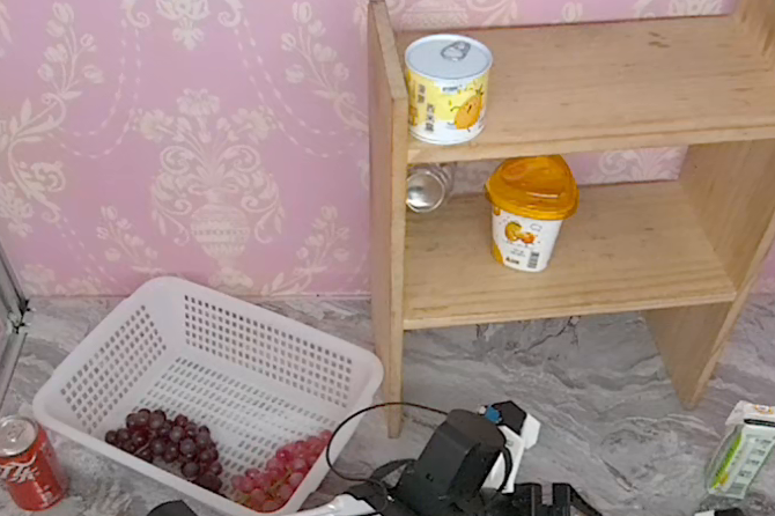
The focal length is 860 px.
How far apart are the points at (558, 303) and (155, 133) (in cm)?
53.1
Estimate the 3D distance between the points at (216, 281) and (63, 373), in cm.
29.5
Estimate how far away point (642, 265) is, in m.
0.971
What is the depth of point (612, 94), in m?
0.809
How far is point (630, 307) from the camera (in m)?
0.941
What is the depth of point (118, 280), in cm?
123.3
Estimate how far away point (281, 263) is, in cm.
121.2
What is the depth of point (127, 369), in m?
1.096
